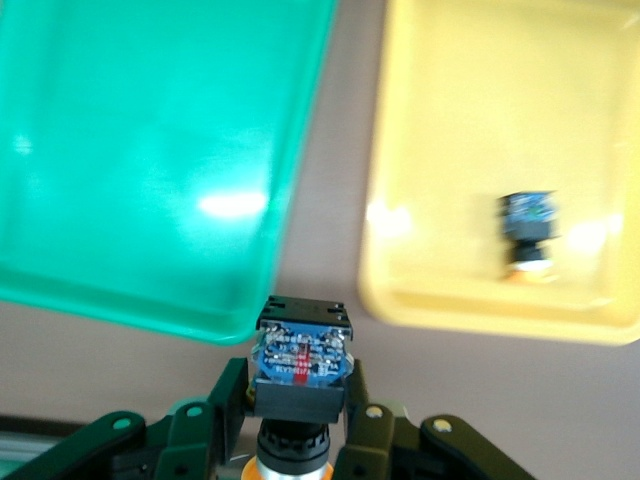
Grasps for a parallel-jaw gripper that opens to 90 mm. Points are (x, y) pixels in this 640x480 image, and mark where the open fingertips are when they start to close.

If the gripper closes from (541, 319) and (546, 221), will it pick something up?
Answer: No

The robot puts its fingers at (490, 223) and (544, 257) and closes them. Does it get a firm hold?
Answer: Yes

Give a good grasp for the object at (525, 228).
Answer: [[497, 192], [533, 285]]

